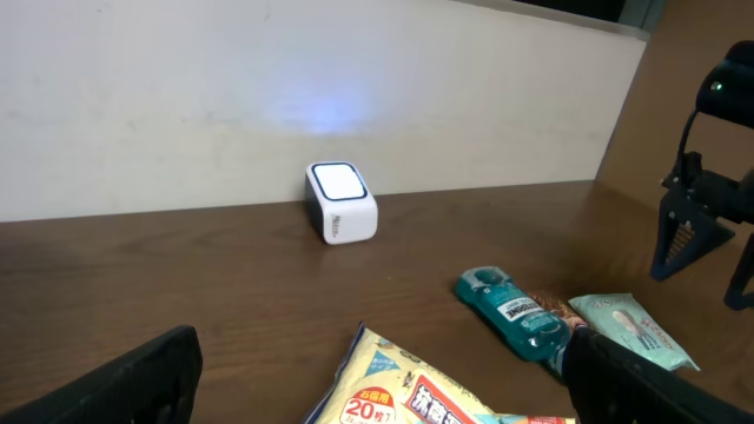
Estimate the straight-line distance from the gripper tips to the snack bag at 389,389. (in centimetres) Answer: 22.3 centimetres.
